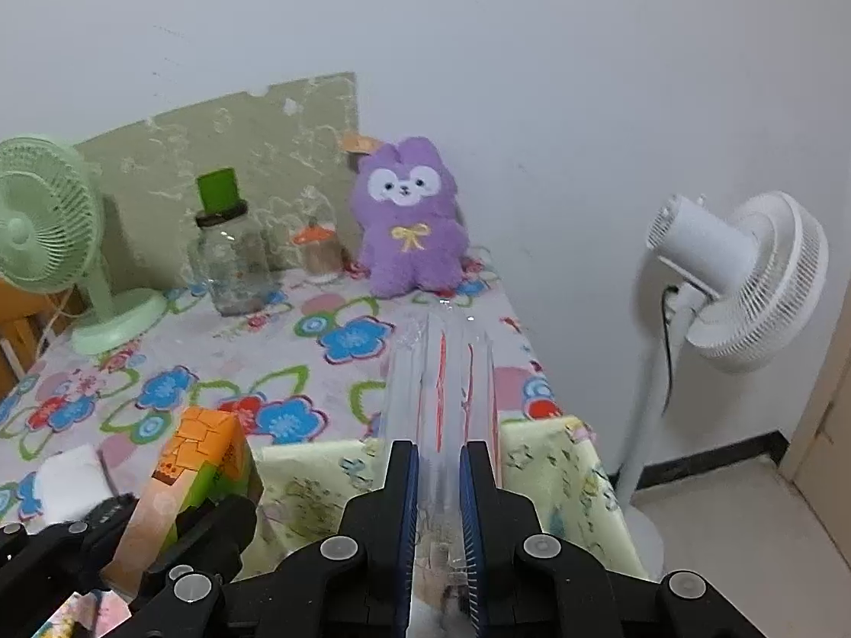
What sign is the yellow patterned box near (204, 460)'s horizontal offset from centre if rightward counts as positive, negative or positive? Negative.
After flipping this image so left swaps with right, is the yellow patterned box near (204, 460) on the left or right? Right.
